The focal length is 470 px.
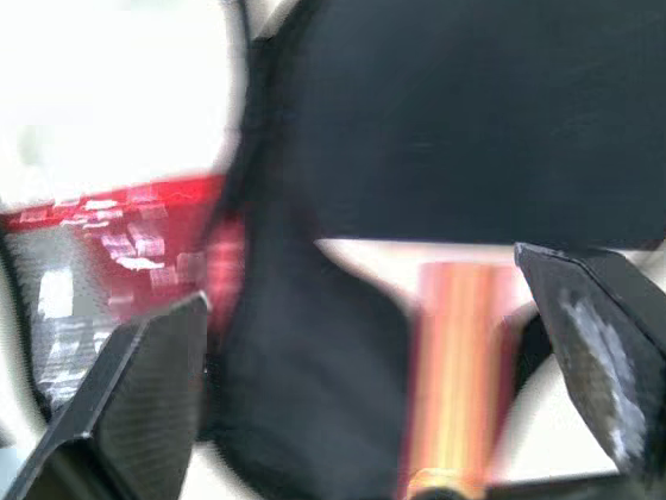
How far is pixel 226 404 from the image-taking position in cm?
19.1

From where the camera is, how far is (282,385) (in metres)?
0.185

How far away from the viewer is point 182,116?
226 millimetres

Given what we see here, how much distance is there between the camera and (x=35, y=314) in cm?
23.3

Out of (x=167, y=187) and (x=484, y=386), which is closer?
(x=484, y=386)

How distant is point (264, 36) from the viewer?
8.45 inches

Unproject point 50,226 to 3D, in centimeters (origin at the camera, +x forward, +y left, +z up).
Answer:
(23.8, 14.8, 1.2)

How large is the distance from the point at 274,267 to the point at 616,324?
140 mm

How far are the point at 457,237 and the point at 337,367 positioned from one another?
0.066 meters

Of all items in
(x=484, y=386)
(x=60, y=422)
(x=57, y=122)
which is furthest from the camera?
(x=57, y=122)

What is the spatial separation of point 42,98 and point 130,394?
0.255m

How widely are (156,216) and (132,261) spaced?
0.025 m

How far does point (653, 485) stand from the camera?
0.212ft

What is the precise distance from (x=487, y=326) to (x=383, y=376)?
0.148 ft

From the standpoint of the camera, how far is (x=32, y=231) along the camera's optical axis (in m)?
0.241

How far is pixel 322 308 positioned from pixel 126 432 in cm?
12.2

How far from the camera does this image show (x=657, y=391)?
0.204 feet

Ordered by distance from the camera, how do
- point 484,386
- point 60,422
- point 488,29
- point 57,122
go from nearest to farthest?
point 60,422 < point 484,386 < point 488,29 < point 57,122

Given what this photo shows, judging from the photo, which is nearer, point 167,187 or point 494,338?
point 494,338

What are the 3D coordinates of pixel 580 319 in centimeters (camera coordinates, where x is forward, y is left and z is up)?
(8.0, -4.2, -1.2)

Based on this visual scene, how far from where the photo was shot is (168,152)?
0.226 metres

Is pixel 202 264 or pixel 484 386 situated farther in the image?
pixel 202 264

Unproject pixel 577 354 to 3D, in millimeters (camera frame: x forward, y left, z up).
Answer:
(83, -43, -18)
